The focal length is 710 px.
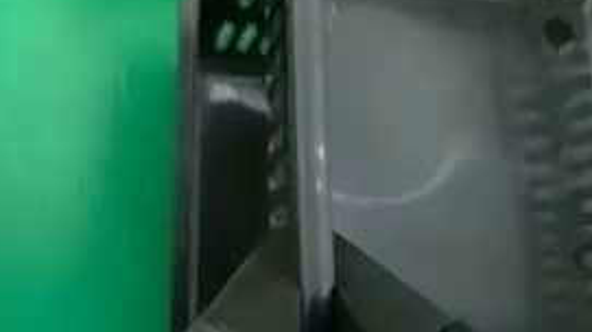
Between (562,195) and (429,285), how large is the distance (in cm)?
4.3

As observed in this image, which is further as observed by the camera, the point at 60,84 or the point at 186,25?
the point at 60,84

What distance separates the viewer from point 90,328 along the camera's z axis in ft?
0.61

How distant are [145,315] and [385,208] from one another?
7.3 centimetres

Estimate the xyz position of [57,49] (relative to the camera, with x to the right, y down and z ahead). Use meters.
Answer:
(-0.067, -0.033, 0.192)

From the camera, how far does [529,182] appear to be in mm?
180

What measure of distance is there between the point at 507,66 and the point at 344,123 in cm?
4.8

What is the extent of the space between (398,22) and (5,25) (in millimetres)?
106

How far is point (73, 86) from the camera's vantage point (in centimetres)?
19.2

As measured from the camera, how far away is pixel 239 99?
0.18m

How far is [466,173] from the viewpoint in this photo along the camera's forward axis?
17.5 centimetres

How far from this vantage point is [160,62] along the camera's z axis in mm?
202

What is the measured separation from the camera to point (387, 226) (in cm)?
16.6

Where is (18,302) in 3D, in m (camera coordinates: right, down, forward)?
(-0.072, 0.035, 0.180)

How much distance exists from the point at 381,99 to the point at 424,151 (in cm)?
1.6

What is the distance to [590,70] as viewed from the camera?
19.0 centimetres

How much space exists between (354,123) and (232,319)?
99mm

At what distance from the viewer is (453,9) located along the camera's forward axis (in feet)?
0.60

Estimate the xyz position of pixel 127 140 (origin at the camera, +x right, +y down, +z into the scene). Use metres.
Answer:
(-0.047, -0.007, 0.195)
